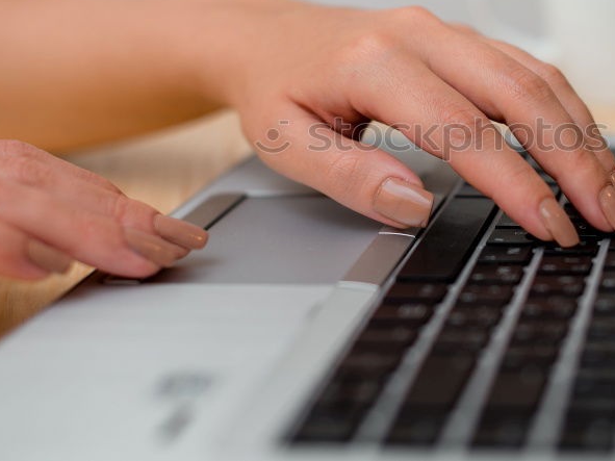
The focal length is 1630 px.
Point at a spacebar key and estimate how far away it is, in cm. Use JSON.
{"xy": [447, 241], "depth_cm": 52.1}
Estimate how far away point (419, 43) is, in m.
0.572
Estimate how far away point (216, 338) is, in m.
0.454
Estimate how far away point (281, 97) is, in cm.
58.0
